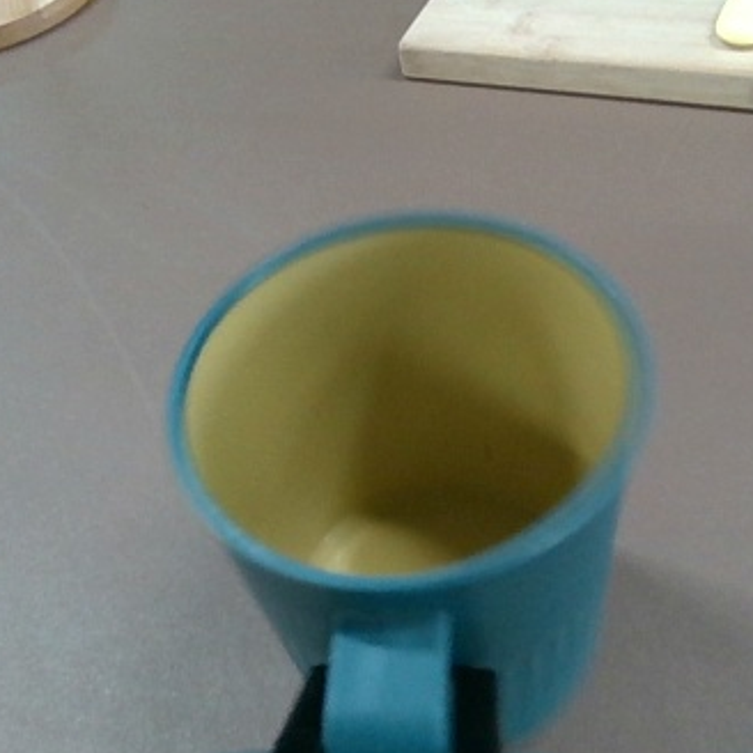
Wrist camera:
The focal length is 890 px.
Input: Length of the cup @ (409,409)? I need it in cm. Leave out the unit.
Output: 11.2
Input: Can I get the width of the cup @ (409,409)? I need it in cm. Leave out the unit.
Output: 7.1
Input: If you measured straight from the handle @ (751,12) to the cup @ (409,409) with a ruler, what would you get? I need it in cm. Leave out the unit.
Output: 26.0
Input: Estimate the camera's range to the handle @ (751,12). I need it in cm. Leave out the unit.
Output: 36.3
